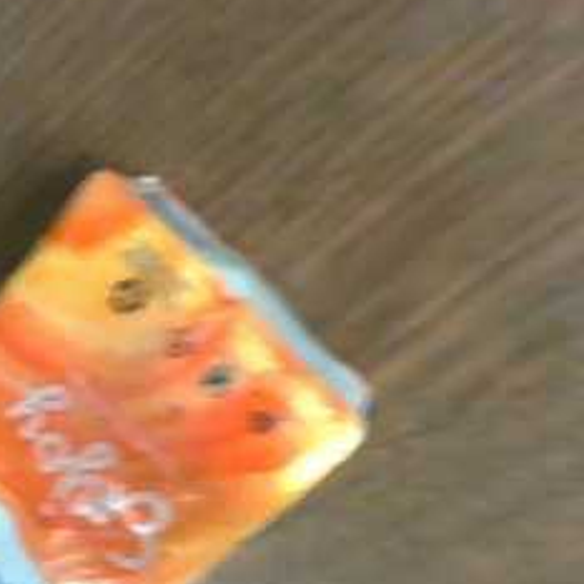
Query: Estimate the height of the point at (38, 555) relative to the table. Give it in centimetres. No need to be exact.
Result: 3 cm
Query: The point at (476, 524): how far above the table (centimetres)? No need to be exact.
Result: 0 cm
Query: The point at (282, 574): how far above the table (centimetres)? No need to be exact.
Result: 0 cm
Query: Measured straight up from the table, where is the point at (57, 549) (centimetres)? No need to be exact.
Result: 3 cm
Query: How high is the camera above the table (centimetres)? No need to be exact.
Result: 13 cm
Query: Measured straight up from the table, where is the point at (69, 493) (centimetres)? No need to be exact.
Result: 3 cm
